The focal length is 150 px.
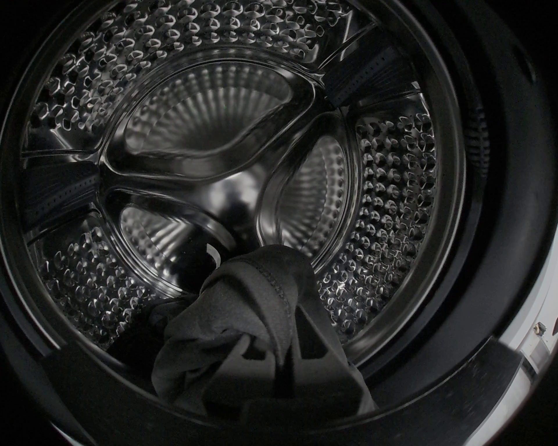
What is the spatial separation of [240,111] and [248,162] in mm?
89

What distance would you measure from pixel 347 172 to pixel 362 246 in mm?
166

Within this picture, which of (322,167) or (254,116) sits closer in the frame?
(254,116)

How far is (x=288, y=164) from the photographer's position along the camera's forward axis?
23.5cm

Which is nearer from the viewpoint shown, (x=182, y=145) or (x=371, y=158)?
(x=182, y=145)

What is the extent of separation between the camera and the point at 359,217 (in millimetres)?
305

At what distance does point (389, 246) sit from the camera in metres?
0.229

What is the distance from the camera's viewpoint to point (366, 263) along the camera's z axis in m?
0.262

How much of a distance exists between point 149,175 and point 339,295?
1.314 feet

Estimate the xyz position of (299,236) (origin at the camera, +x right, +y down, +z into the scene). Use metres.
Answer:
(0.045, 0.028, 0.316)

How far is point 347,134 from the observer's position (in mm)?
267

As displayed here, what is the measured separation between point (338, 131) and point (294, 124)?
103 mm

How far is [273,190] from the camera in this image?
0.239 meters

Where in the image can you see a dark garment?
[255,291]

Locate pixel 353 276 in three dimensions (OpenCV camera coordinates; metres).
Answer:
(0.150, 0.107, 0.274)

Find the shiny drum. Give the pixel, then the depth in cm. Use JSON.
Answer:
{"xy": [221, 133], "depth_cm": 19.9}

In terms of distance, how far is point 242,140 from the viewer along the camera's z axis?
0.204 meters

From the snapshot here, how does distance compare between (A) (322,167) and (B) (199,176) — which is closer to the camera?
(B) (199,176)

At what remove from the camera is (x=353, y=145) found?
0.270 m
